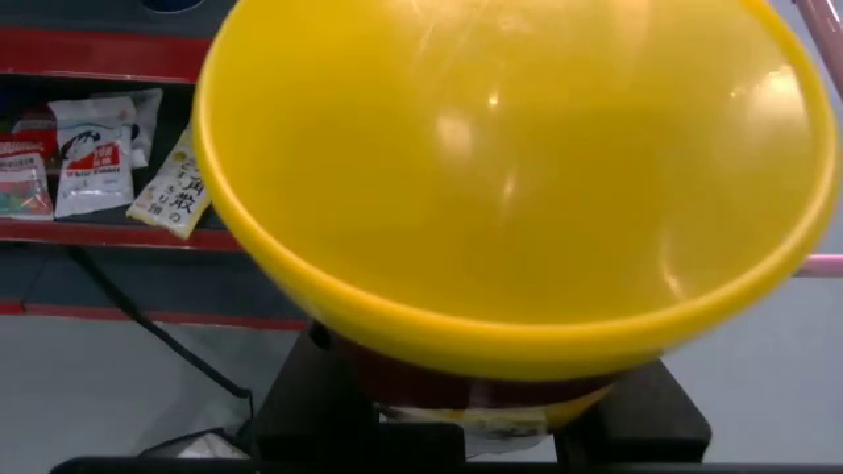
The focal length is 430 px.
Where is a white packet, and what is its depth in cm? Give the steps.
Location: (95, 120)
Endpoints: (63, 159), (130, 155)
Size in pixels = √((130 - 63)² + (159 - 155)²) = 67 px
Actual size ≈ 11.5 cm
Distance from the camera = focal length · actual size / size in pixels = 430 · 11.5 / 67 = 73.8 cm
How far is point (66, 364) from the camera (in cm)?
109.9
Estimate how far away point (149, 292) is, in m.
1.120
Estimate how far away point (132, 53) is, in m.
0.393
